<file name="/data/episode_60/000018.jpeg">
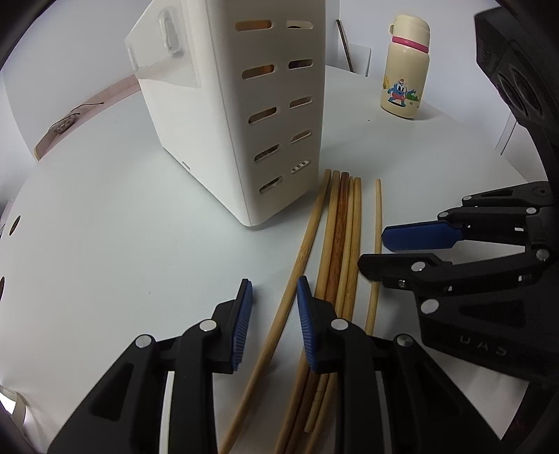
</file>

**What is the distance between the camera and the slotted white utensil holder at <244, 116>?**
Approximately 87 mm.

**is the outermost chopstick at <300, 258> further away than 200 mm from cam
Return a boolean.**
False

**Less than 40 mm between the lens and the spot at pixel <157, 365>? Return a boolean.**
False

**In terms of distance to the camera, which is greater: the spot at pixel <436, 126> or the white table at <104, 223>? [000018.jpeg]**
The spot at pixel <436, 126>.

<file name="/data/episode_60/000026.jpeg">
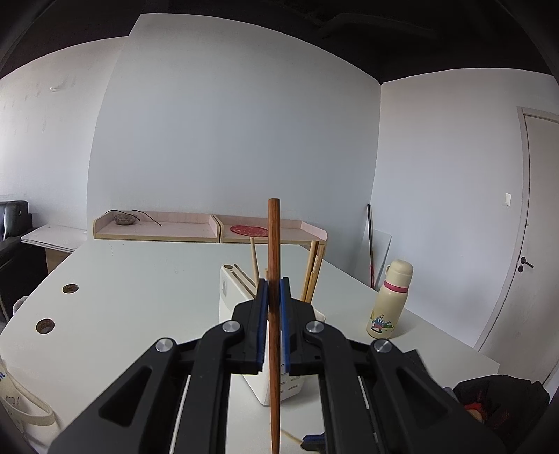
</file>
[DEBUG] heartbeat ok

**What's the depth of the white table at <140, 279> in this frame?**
Approximately 558 mm.

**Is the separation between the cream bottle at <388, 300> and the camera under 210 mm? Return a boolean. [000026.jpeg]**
False

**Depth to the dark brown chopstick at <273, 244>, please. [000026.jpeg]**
Approximately 136 mm.

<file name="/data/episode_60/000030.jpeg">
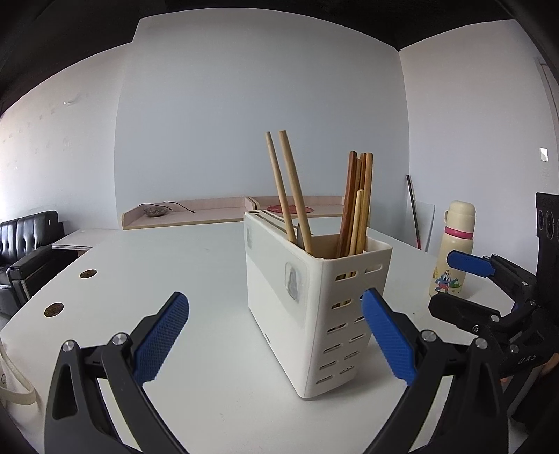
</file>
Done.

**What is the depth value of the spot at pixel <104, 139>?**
Approximately 1286 mm.

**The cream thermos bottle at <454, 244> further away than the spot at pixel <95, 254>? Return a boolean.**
False

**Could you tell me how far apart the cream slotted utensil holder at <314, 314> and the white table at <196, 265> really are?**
Approximately 442 mm.

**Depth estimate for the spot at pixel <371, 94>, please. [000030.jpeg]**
Approximately 1527 mm.

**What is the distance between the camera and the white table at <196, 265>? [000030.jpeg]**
Approximately 520 mm.

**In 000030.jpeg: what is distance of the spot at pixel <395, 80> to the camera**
Approximately 1523 mm.

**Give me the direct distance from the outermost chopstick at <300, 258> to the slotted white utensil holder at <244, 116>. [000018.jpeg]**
Approximately 92 mm.

